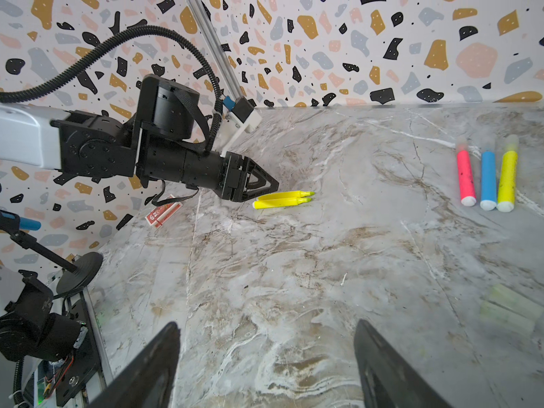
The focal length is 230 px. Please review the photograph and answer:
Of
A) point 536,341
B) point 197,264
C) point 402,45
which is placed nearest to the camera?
point 536,341

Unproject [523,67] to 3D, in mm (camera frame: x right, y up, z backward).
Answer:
(420, 214, -389)

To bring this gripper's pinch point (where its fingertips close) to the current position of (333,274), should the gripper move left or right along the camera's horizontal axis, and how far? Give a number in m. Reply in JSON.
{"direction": "right", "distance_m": 0.090}

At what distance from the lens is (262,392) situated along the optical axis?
0.874 feet

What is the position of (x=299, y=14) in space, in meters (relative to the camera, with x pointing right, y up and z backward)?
(0.066, 0.434, -0.555)

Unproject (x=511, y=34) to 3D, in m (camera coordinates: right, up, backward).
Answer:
(0.386, 0.255, -0.375)

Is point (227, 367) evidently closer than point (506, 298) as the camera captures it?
No

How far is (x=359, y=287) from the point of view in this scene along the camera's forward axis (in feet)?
0.984

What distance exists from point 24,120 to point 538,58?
0.708 metres

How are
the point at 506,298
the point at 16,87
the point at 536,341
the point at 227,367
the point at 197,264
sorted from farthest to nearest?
1. the point at 16,87
2. the point at 197,264
3. the point at 227,367
4. the point at 506,298
5. the point at 536,341

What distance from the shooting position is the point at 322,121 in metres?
0.603

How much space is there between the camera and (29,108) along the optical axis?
0.805 ft

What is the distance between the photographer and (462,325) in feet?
0.781

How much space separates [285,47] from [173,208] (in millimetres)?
518

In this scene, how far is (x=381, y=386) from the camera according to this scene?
0.076 metres

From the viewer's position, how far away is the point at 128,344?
0.383 meters

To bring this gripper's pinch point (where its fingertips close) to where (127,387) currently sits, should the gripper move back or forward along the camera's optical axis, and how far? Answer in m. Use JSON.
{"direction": "back", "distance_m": 0.033}

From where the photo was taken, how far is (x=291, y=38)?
0.611 metres

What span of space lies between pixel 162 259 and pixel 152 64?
557 millimetres

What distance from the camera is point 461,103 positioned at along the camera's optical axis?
47.3cm

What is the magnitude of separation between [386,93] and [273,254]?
1.510 feet

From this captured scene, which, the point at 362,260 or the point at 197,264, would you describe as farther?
the point at 197,264

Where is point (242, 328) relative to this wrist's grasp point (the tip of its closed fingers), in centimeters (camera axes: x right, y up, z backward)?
(-3.9, -11.5, -23.0)

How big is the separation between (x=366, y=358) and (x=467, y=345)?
22.5 cm

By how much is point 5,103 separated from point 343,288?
43.0 centimetres

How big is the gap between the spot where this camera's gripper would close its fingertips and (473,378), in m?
0.241

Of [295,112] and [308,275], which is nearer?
[308,275]
